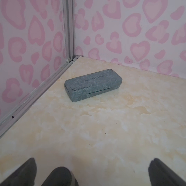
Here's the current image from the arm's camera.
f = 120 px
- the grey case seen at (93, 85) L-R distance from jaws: 0.4 centimeters right
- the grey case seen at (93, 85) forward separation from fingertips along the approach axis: 22.8 centimeters
